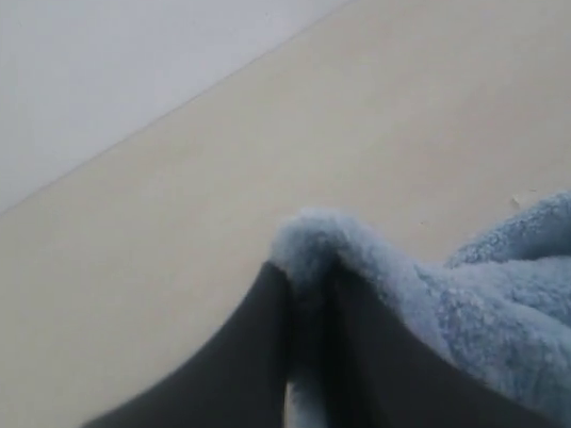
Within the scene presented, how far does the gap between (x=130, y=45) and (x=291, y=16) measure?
20.7 cm

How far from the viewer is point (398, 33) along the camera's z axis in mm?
604

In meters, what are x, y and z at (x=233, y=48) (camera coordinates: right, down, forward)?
(-0.068, -0.217, 0.678)

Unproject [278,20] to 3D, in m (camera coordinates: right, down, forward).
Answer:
(-0.009, -0.253, 0.675)

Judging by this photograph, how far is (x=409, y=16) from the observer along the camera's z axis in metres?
0.615

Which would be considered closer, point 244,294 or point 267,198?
point 244,294

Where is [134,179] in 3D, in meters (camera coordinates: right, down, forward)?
(-0.184, -0.043, 0.650)

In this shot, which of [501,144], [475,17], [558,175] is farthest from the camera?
[475,17]

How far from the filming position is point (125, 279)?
1.813 ft

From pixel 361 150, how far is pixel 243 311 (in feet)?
1.446

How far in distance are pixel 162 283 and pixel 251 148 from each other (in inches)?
6.93

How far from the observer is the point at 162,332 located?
49.2 centimetres

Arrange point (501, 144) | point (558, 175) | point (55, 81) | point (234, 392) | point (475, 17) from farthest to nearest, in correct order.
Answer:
point (55, 81), point (475, 17), point (501, 144), point (558, 175), point (234, 392)

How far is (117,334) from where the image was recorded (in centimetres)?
51.3

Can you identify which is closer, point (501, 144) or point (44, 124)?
point (501, 144)

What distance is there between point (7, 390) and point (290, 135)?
37.5 cm

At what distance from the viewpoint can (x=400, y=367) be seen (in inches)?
2.86

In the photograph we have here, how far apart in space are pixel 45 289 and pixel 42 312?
0.030 m

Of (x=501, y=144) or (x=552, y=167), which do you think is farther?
(x=501, y=144)

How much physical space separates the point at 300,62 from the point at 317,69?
1.42 inches

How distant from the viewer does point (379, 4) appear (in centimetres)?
65.6

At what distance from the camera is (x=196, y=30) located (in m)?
0.644

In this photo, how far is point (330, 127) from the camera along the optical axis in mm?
557
